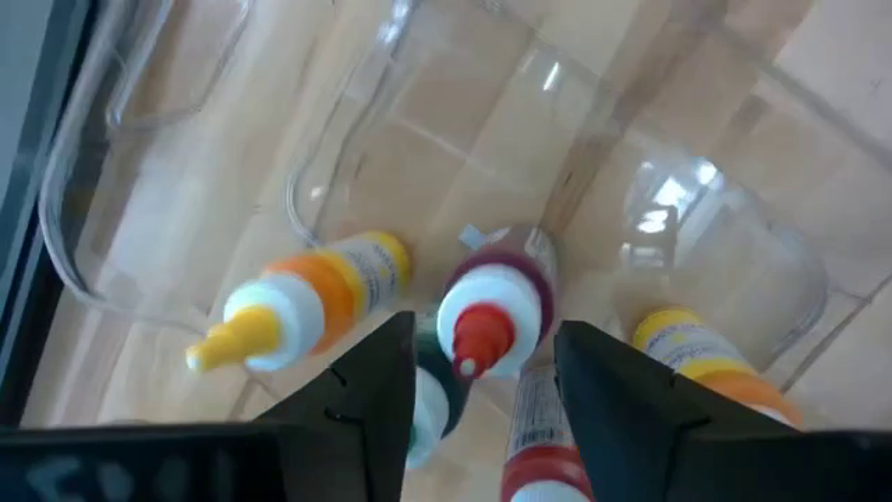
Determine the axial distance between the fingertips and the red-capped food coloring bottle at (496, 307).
1.2cm
